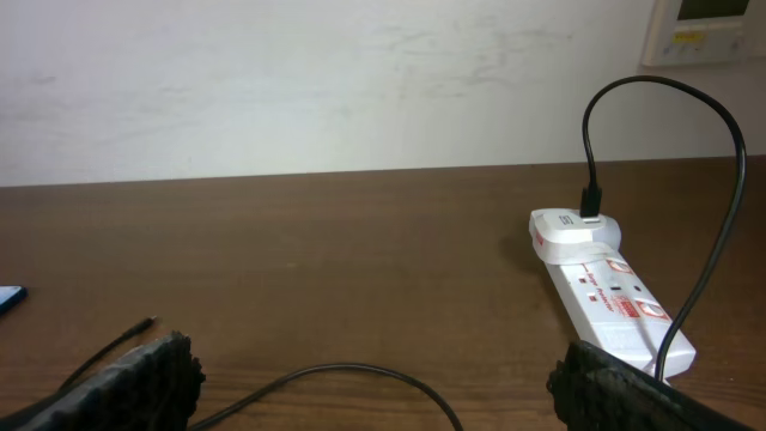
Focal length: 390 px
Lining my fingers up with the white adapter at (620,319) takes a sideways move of 7.1 inches right.
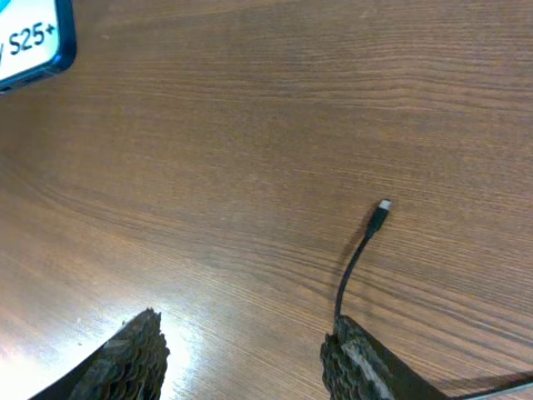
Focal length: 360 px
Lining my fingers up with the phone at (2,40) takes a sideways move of 3.9 inches left.
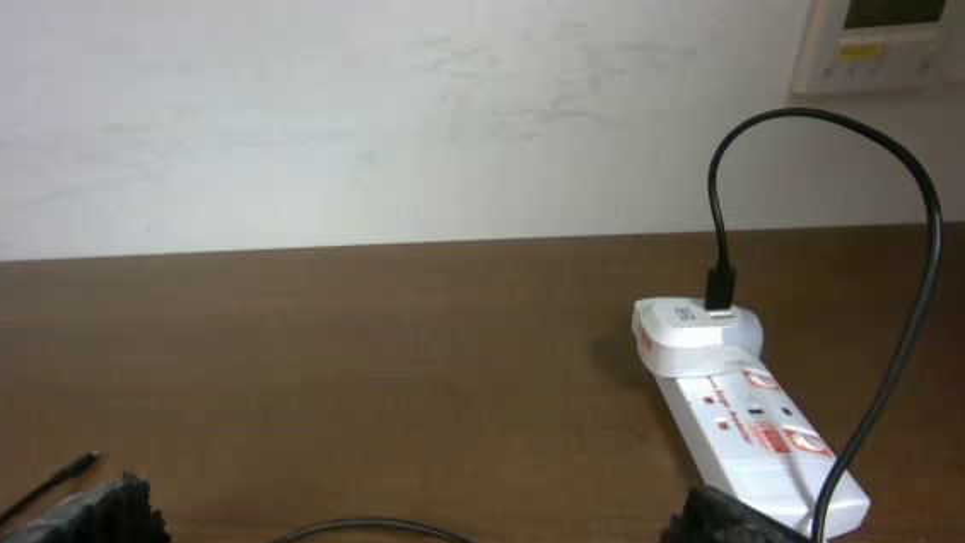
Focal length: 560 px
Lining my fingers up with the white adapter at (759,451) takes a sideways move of 7.1 inches right.
